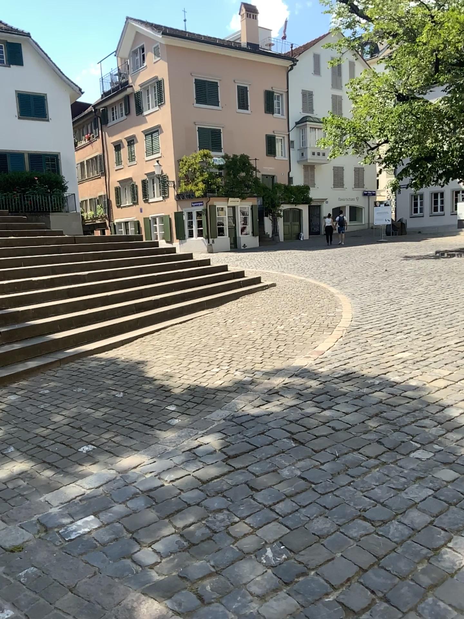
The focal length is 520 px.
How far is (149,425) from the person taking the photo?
12.8 feet

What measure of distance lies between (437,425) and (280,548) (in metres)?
1.76

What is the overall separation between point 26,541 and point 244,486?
3.78 ft

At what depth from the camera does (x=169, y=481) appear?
303 centimetres

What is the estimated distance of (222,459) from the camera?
3.28m

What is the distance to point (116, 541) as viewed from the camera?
2473 mm

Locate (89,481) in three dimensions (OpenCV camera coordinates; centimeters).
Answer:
(-86, 104, 309)

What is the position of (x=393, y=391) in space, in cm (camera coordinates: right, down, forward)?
(135, 70, 433)

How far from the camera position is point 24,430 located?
12.7 ft

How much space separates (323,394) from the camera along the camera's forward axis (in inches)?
173

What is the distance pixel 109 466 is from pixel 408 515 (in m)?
1.80

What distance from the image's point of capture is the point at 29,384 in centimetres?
487

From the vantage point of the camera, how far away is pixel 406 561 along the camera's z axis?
7.37 ft

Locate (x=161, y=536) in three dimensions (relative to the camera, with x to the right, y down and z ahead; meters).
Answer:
(-0.34, 1.10, 2.49)

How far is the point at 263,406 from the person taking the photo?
420 centimetres

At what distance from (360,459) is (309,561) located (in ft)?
3.38
